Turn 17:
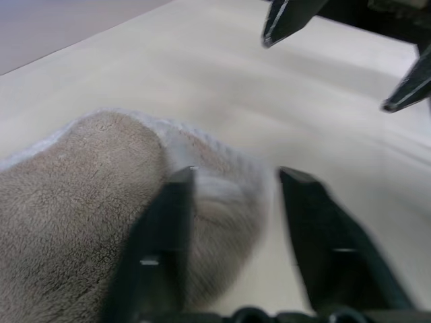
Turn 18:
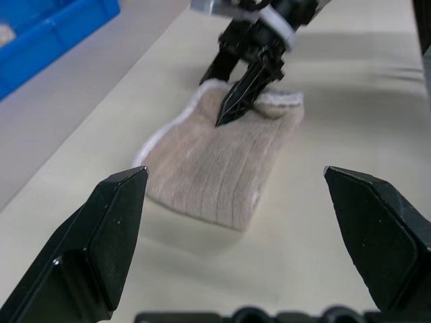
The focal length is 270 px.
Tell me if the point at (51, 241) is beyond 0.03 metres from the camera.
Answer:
yep
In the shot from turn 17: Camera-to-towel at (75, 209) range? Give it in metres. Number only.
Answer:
0.096
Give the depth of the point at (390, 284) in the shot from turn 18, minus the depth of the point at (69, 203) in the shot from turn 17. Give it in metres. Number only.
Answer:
-0.030
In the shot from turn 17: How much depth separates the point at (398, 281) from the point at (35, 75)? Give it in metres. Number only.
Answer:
0.183
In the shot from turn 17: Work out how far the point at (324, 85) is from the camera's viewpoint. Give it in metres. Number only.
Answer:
0.317
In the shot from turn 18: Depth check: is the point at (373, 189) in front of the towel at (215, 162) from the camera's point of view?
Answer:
yep
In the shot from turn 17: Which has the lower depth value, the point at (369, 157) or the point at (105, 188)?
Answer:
point at (105, 188)
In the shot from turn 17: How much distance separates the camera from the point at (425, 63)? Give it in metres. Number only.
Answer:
0.093
